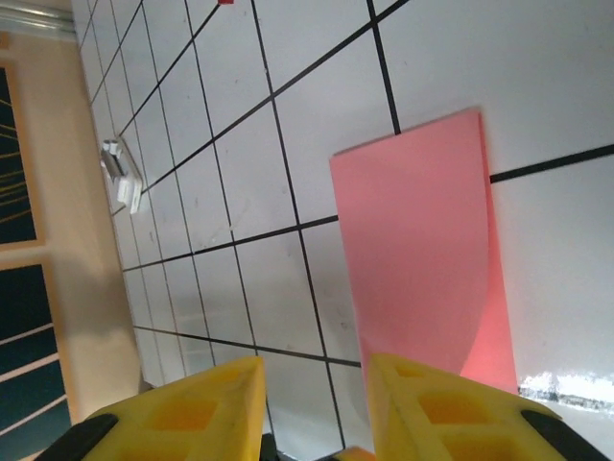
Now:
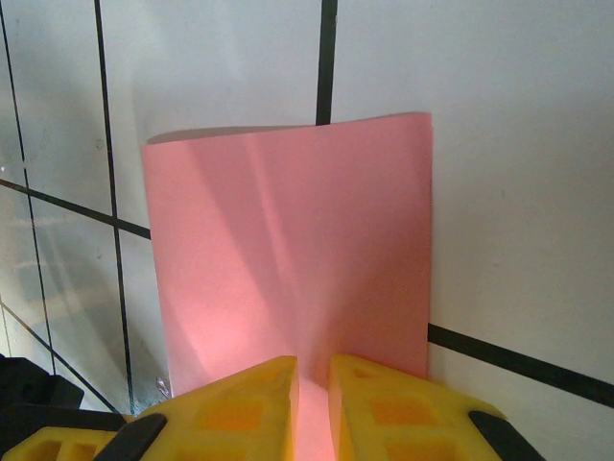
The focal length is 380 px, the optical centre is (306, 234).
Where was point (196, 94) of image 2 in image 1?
[337, 141]
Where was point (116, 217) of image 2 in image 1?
[299, 223]
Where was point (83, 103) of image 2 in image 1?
[272, 173]
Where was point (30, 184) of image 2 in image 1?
[235, 238]
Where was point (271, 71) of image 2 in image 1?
[370, 117]
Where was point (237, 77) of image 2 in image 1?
[355, 126]
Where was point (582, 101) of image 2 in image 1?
[476, 83]
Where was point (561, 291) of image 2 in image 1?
[496, 143]
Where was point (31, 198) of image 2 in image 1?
[236, 246]
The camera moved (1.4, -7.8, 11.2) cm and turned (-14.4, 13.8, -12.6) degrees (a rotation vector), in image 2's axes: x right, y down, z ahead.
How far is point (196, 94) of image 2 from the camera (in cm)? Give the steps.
Same point in image 1: (337, 141)
Lens distortion: small
Without the rotation = (337, 141) rotated by (14.4, -13.8, 12.6) degrees = (277, 30)
Shift in x = 277 - 196 = 81 px
Pixels from centre = 277 - 306 = -29 px
Depth = (focal length * move right - pixels from centre * move ahead) / shift = (380 * 1.4 - (-29) * 11.2) / 81 = (532 - (-324.8)) / 81 = 856.8 / 81 = 10.6 cm
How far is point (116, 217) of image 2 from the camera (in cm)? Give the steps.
Same point in image 1: (299, 223)
Lens distortion: small
Without the rotation = (299, 223) rotated by (14.4, -13.8, 12.6) degrees = (217, 111)
Shift in y = 111 - 217 = -106 px
Pixels from centre = 111 - 234 = -123 px
Depth = (focal length * move down - pixels from centre * move ahead) / shift = (380 * (-7.8) - (-123) * 11.2) / (-106) = (-2964 - (-1377.6)) / (-106) = -1586.4 / (-106) = 15.0 cm
